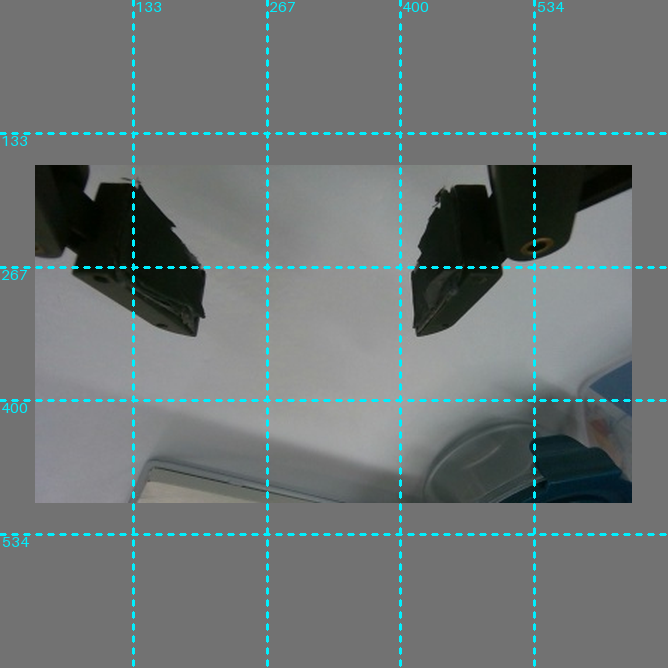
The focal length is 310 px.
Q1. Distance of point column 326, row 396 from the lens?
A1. That's 0.201 m.

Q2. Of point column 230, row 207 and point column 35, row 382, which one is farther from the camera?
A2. Point column 35, row 382, it's more distant.

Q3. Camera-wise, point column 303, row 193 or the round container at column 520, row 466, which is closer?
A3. Point column 303, row 193 is in front.

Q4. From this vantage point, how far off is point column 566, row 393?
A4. About 0.239 m from the camera.

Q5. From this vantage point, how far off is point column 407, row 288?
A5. Around 0.174 m.

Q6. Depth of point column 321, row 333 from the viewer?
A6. 0.178 m, roughly.

